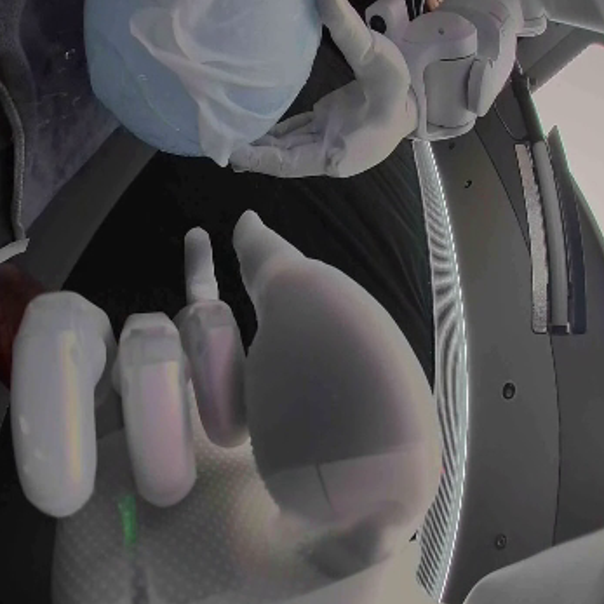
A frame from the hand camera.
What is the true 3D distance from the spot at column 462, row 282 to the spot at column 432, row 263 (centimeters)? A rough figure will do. 31 cm.
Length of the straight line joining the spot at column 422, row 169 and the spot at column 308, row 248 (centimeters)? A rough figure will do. 191 cm.
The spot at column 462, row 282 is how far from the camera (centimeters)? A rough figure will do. 149 cm.
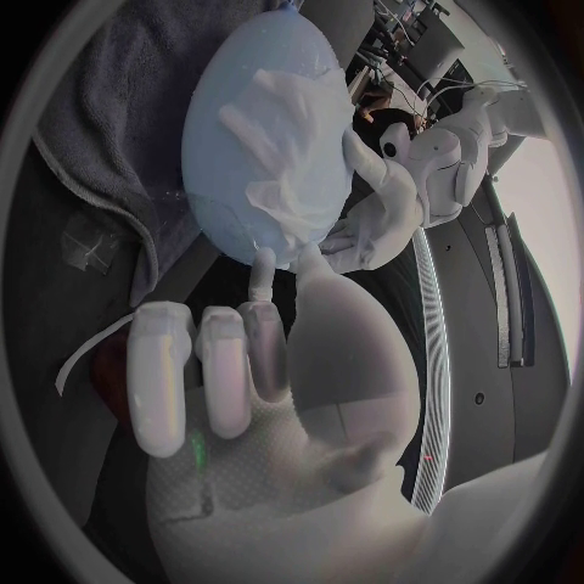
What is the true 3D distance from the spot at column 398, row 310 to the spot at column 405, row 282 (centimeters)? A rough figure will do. 39 cm.
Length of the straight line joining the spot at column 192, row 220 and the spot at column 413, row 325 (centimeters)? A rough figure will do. 169 cm.
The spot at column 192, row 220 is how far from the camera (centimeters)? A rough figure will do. 21 cm.
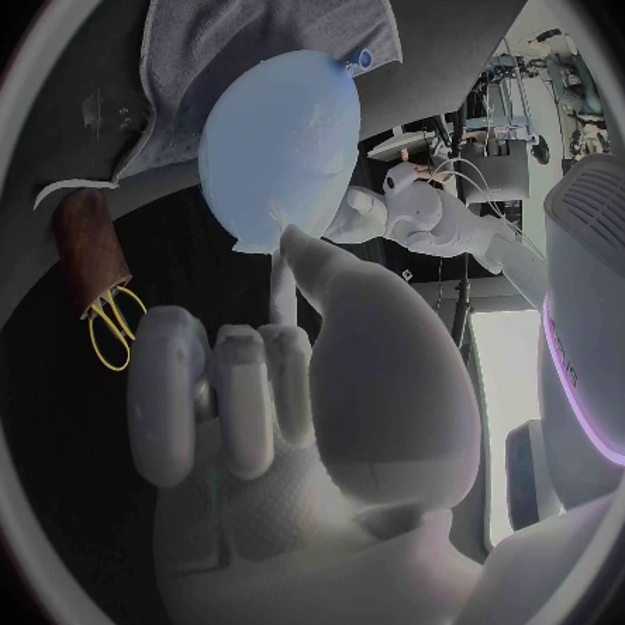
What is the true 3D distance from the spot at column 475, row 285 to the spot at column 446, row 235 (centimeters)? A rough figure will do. 266 cm.
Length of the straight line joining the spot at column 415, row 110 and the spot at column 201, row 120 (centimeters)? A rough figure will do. 52 cm.
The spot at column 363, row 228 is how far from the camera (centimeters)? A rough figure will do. 30 cm.
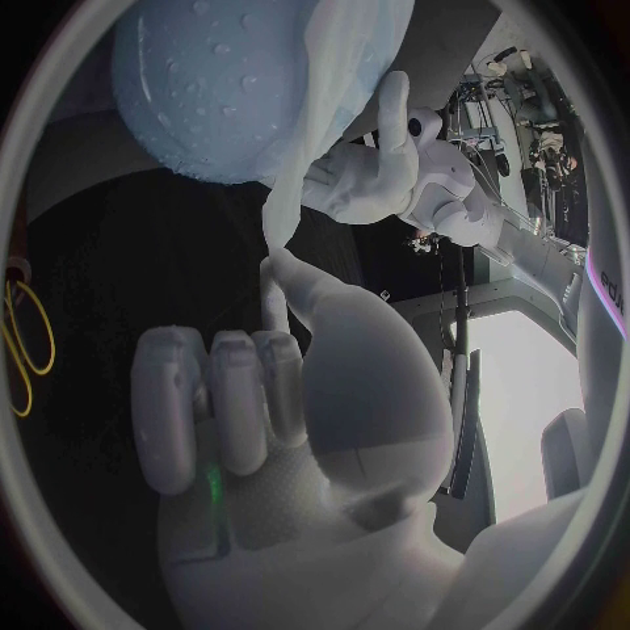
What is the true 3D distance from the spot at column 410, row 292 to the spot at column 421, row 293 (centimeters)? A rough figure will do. 19 cm.
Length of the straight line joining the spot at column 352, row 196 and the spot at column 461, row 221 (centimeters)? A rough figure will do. 16 cm.
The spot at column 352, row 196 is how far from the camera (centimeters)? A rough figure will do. 18 cm.
